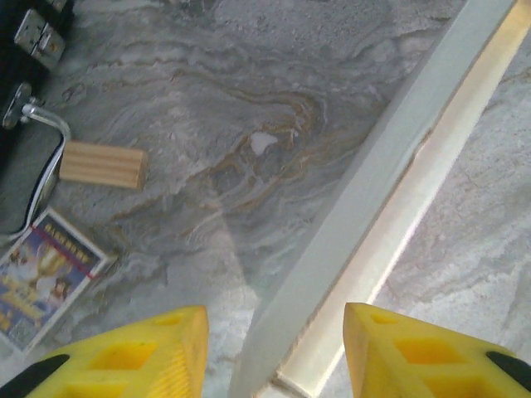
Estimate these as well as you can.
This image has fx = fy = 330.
**Compute the distance from the fingertips to the small printed card pack at column 41, row 278. Answer in cm. No need to be exact.**
21cm

**What is the depth gap between the gripper fingertips and the wooden block at column 104, row 164, along the approach direction only (cm)? No need to be exact.**
16cm

**How far sideways must you move the gripper to be aligned with the wooden block at column 104, row 164 (cm)? No need to be exact.**
13cm left

